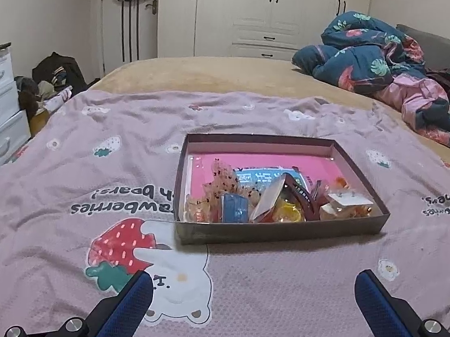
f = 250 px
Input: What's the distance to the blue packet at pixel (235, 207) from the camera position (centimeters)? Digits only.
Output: 30.4
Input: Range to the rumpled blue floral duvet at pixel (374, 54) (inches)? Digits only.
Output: 39.3
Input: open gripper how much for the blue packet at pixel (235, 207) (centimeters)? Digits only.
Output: 3.3
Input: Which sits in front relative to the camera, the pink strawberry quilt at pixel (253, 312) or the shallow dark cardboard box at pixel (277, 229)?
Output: pink strawberry quilt
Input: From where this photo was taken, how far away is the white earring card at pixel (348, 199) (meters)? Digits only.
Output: 0.340
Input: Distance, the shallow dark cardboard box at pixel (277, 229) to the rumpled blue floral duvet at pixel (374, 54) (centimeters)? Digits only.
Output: 123.1
